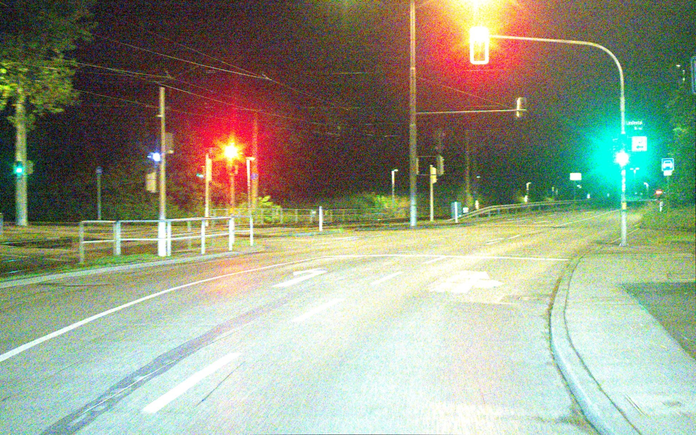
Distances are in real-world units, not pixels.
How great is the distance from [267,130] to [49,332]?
218ft

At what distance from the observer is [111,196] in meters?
67.8

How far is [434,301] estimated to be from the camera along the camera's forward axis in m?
17.7

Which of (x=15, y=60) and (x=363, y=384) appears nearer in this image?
(x=363, y=384)

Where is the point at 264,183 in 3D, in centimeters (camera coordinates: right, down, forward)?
(-523, -192, 7994)

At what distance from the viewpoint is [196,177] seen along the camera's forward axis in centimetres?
7018

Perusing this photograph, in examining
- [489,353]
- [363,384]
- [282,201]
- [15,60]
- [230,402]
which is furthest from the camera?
[282,201]

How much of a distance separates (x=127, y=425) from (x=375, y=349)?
177 inches

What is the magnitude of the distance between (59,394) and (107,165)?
2594 inches

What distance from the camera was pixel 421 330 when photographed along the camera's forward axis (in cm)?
1407

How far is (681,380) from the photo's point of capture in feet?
32.0

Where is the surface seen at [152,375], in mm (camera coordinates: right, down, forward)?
(-1642, 1363, 10535)

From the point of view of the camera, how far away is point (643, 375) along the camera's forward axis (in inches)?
394

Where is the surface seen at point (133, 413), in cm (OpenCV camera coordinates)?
(-147, 138, 862)

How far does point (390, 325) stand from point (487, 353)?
2469 millimetres

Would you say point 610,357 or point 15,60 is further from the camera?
point 15,60

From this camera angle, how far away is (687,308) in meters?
15.6

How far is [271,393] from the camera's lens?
9.65 m

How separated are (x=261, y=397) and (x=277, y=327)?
464 cm

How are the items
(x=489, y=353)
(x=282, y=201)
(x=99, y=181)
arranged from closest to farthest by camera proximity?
(x=489, y=353) → (x=99, y=181) → (x=282, y=201)

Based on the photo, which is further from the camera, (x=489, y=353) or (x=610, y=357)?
(x=489, y=353)

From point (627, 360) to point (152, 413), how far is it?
447 cm

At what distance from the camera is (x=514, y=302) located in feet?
59.4
